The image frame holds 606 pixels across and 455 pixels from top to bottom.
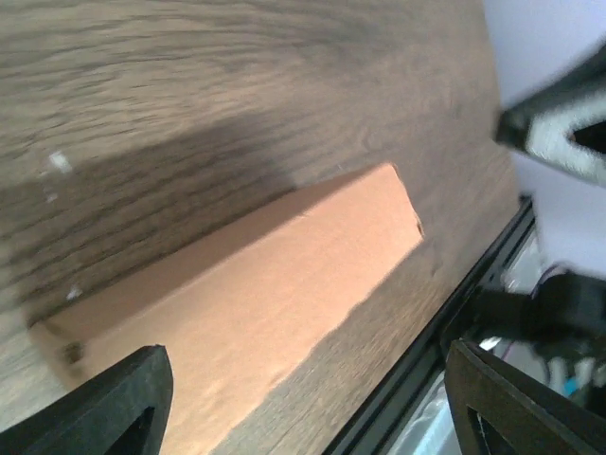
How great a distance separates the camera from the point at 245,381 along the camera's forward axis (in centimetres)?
13.3

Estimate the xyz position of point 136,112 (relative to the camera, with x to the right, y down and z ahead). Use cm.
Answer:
(-9.5, -6.6, 20.5)

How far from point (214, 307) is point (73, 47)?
0.513 ft

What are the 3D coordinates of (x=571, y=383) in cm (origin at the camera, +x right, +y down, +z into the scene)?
(56.4, 32.5, 78.1)

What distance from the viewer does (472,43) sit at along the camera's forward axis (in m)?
0.52

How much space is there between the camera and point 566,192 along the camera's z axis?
631mm

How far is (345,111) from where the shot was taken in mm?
325

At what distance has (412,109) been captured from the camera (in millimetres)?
402

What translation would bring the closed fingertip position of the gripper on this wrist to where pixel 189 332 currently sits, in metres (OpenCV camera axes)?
(-0.039, -0.001, 0.027)

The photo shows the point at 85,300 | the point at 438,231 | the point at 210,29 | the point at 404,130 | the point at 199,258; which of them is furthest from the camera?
the point at 438,231

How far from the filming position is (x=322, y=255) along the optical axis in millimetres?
165

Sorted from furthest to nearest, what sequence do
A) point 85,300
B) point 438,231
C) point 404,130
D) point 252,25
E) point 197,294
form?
point 438,231, point 404,130, point 252,25, point 85,300, point 197,294

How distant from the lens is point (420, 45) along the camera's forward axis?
419mm

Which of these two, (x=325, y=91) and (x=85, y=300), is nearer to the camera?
(x=85, y=300)

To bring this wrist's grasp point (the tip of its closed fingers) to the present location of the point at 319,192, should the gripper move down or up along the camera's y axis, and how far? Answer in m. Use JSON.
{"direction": "up", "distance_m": 0.055}

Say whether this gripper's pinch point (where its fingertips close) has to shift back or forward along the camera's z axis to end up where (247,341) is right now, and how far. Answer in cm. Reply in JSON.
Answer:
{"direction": "forward", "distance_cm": 4.0}

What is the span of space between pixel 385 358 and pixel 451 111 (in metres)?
0.31

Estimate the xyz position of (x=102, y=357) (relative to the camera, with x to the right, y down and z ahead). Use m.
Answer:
(-0.059, 0.036, 0.105)

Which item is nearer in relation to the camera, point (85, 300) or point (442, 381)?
point (85, 300)

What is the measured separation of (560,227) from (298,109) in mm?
603

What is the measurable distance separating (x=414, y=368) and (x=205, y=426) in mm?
308

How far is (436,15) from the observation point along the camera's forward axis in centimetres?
44.7

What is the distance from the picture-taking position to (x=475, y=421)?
81mm

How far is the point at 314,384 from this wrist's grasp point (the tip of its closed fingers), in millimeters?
212

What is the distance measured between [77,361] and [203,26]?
0.21 metres

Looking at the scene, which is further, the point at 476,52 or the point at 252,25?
the point at 476,52

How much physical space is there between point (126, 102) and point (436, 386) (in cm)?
39.7
